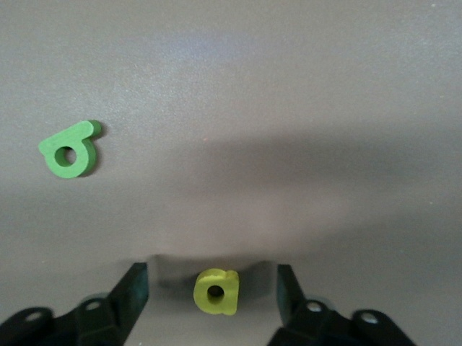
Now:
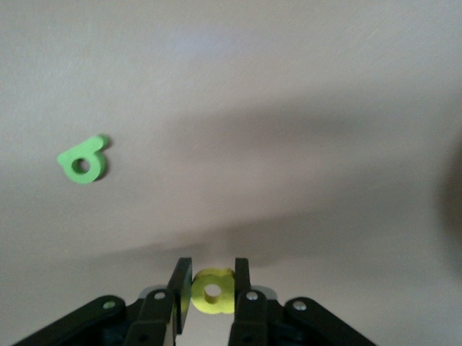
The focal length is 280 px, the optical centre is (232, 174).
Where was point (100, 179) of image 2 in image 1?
[89, 174]
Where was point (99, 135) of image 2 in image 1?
[90, 119]
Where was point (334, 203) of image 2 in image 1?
[379, 222]
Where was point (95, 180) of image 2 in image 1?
[82, 175]
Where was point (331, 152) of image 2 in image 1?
[377, 155]
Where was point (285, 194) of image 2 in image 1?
[316, 206]
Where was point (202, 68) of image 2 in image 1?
[220, 43]
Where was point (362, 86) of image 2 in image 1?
[420, 71]
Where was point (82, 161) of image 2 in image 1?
[68, 150]
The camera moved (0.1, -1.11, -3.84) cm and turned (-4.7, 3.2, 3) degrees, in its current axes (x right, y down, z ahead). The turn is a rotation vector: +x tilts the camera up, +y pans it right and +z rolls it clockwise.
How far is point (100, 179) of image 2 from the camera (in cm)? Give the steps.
Same point in image 1: (89, 174)
Lens distortion: small
With the camera's turn undone = (89, 174) rotated by (4.7, -3.2, -3) degrees = (68, 159)
Disparity in x = 68 - 100 = -32 px
Pixels from centre = 68 - 232 = -164 px
Depth = (focal length * move right - pixels from centre * move ahead) / disparity = (280 * 0.1 - (-164) * (-3.84)) / (-32) = (28 - 629.76) / (-32) = -601.76 / (-32) = 18.8 cm
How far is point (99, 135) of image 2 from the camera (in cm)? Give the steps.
Same point in image 1: (90, 119)
Lens distortion: small
With the camera's turn undone = (90, 119) rotated by (4.7, -3.2, -3) degrees = (63, 101)
Disparity in x = 63 - 99 = -36 px
Pixels from centre = 63 - 232 = -169 px
Depth = (focal length * move right - pixels from centre * move ahead) / disparity = (280 * 0.1 - (-169) * (-3.84)) / (-36) = (28 - 648.96) / (-36) = -620.96 / (-36) = 17.2 cm
